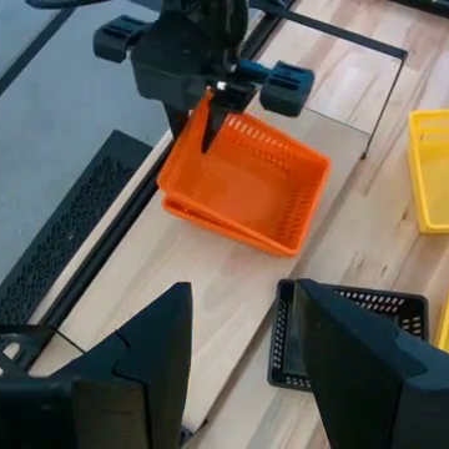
Vertical direction in the photo, the black basket @ x=398, y=306 to the orange basket @ x=243, y=187: up.
Which way the orange basket @ x=243, y=187 moves to reach the black basket @ x=398, y=306, left or right in the image: right.
